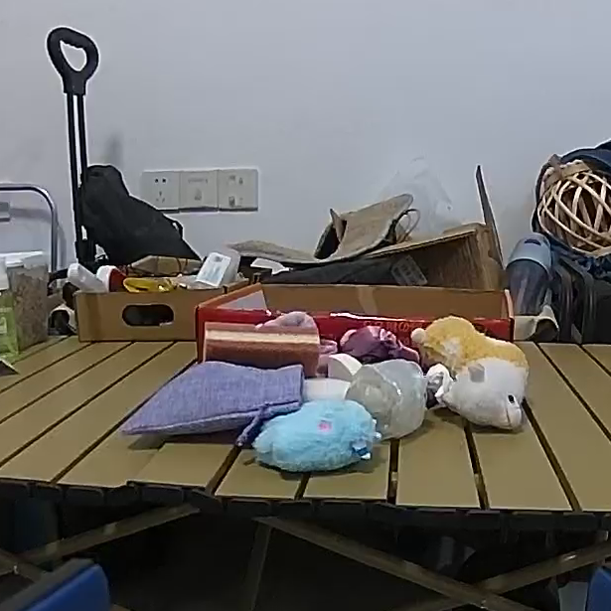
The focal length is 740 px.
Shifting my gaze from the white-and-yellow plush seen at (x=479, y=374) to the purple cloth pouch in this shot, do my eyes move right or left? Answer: Left
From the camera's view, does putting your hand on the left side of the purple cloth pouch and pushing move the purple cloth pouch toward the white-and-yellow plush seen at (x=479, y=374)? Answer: Yes
